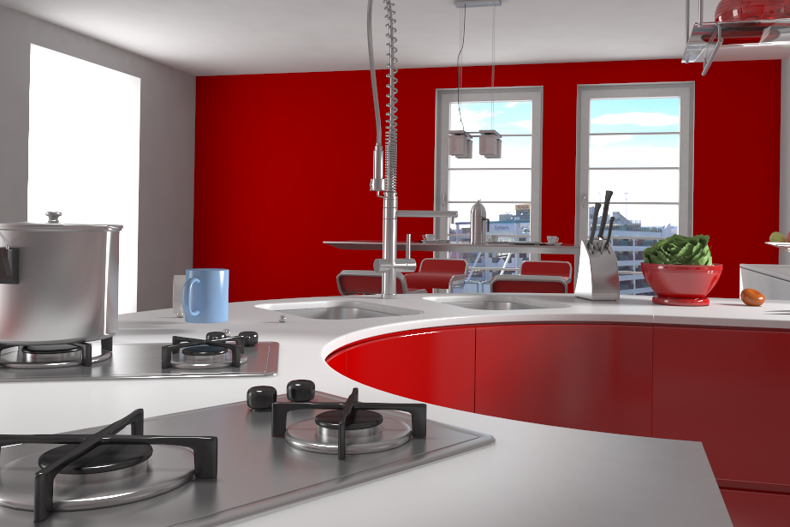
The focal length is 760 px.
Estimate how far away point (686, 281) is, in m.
2.146
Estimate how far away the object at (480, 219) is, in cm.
499.6
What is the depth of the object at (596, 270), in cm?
232.5
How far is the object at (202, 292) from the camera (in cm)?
145.8
